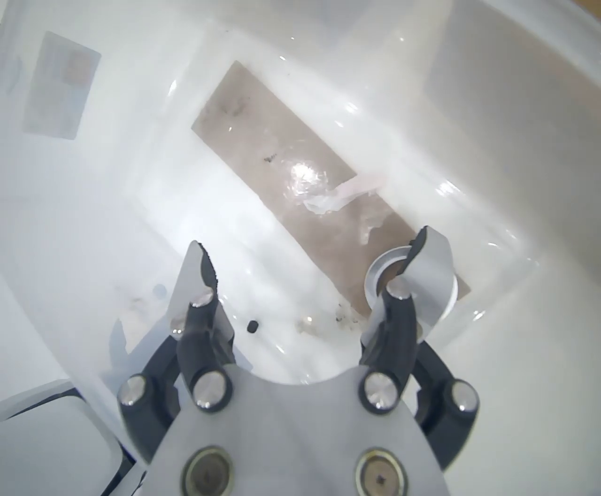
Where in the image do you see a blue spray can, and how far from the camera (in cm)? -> Blue spray can not found.
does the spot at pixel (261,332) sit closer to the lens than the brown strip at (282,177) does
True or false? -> False.
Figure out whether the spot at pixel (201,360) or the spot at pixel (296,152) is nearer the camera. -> The spot at pixel (201,360).
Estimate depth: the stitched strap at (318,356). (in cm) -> Not in the image.
